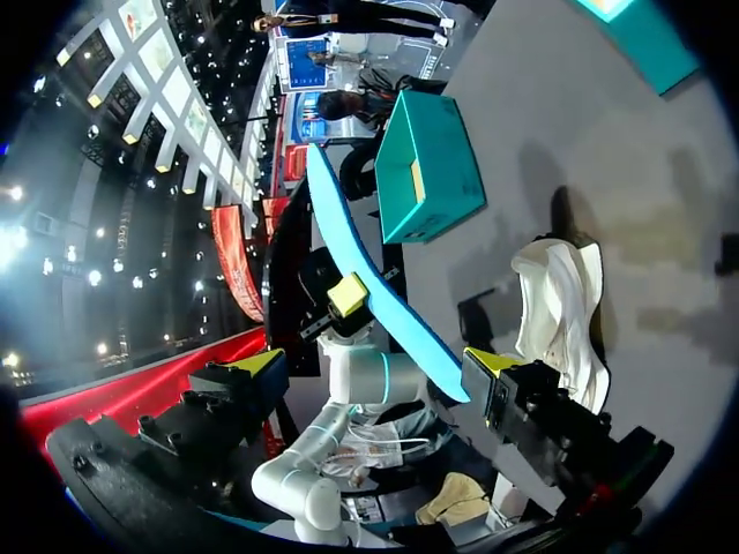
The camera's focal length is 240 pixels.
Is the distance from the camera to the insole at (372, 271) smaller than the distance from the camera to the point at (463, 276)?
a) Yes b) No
a
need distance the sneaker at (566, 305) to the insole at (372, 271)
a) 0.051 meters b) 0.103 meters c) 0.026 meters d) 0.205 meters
d
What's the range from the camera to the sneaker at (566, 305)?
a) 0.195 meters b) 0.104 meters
a
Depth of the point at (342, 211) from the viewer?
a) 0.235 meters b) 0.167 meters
b
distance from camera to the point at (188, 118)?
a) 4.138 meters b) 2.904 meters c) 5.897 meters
a
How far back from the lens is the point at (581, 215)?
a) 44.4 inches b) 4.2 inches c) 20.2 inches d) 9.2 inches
d
